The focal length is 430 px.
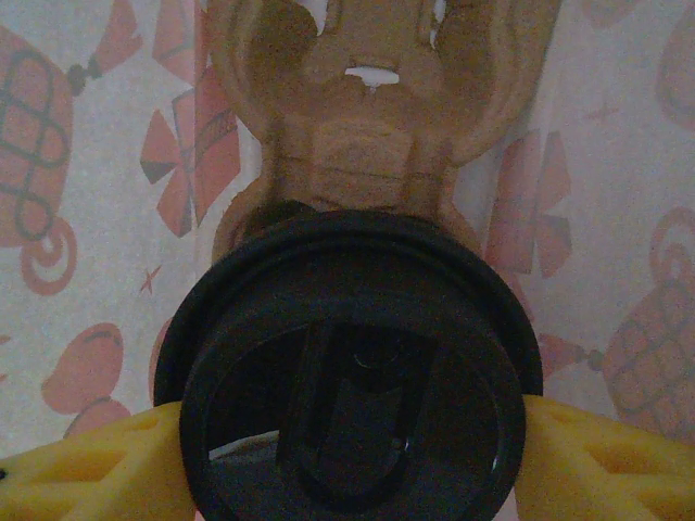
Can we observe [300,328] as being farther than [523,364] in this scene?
No

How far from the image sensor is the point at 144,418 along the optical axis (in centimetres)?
8.2

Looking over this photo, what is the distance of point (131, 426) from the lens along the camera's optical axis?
0.079 meters

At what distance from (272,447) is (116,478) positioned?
0.027 m

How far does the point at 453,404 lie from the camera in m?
0.078

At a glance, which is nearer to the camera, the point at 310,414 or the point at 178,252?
the point at 310,414

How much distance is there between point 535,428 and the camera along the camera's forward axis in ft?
0.258

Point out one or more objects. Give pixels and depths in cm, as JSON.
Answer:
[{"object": "lidded cup", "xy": [353, 369], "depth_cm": 7.6}]

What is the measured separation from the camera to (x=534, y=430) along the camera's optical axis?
79 millimetres

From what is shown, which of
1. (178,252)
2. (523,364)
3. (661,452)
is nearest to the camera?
(661,452)

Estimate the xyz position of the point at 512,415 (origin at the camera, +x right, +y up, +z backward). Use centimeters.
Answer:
(3.0, -2.8, -7.8)

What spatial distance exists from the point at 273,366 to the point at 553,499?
5.3cm

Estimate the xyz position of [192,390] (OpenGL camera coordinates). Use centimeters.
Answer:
(-2.8, -2.3, -7.6)

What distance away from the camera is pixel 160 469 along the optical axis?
0.074 metres

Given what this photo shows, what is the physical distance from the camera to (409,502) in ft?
0.272

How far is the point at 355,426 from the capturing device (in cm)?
7.9

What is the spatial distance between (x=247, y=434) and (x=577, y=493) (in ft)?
0.184
